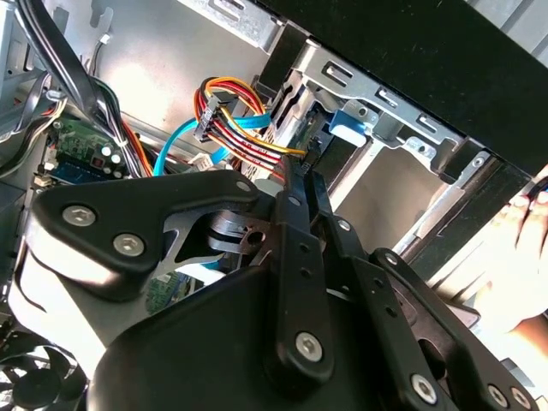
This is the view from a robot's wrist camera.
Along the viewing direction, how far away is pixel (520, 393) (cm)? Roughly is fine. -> 8 cm
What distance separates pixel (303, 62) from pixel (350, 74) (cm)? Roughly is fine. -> 2 cm
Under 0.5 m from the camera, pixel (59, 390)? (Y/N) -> Y
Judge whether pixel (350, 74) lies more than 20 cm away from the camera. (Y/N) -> N
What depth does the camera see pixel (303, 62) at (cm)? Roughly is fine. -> 13 cm
